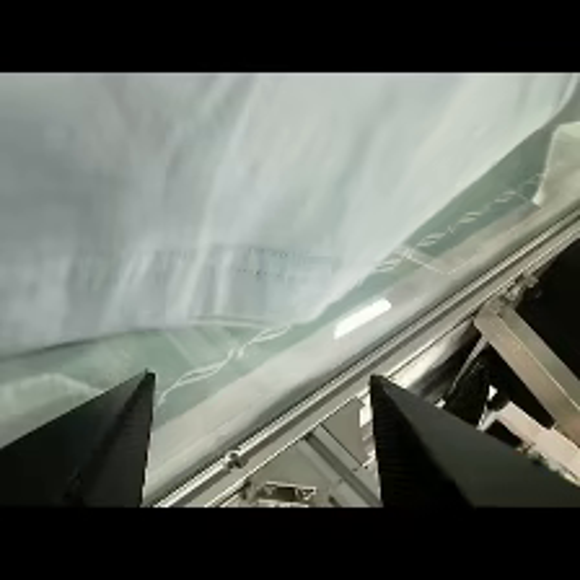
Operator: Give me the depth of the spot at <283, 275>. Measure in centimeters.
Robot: The depth is 22.1 centimeters.
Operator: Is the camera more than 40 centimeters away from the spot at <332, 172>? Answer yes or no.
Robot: no
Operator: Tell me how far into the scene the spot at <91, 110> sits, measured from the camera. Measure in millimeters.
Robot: It's roughly 123 millimeters from the lens.
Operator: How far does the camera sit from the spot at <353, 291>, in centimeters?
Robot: I'd estimate 27.5 centimeters.
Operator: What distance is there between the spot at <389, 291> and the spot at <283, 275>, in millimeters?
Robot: It's about 103 millimeters.
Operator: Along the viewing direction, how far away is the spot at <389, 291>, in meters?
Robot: 0.308 meters.
